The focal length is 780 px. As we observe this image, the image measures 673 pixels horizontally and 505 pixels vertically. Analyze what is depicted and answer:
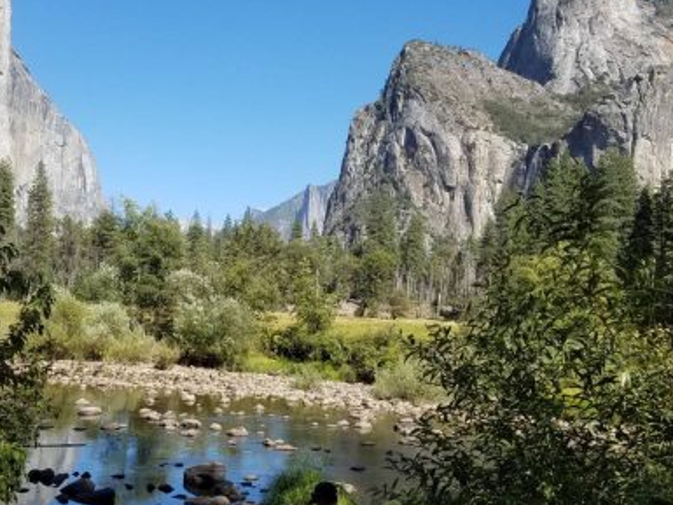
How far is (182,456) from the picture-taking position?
24529 mm

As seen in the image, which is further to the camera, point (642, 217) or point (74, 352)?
point (642, 217)

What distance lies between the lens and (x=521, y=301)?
22.1 ft

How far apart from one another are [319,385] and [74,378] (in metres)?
12.9

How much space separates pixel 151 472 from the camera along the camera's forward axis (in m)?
22.2

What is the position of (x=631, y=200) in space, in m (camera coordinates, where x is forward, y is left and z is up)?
(79.47, -28.85, 5.17)

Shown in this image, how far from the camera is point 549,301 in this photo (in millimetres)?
6547

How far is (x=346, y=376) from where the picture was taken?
155 ft

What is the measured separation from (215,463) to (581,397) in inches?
723

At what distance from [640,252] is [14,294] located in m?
6.48

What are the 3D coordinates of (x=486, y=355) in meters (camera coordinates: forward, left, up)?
(6.79, -1.27, -0.88)

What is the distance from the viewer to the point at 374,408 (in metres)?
37.0

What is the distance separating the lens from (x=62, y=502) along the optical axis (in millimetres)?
18692

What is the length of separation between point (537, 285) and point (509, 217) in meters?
1.87

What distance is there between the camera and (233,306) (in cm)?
4822

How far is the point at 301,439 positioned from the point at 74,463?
28.8ft

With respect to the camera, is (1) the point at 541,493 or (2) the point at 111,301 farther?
(2) the point at 111,301

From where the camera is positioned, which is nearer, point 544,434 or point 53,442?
point 544,434

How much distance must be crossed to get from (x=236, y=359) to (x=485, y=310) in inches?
1642

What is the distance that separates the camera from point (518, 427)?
6.31 metres

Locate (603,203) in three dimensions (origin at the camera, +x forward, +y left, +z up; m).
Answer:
(6.63, -2.19, 0.40)

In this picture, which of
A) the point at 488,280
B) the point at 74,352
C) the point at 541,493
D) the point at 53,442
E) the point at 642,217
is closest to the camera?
the point at 541,493

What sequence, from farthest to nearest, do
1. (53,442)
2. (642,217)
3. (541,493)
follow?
(642,217) → (53,442) → (541,493)
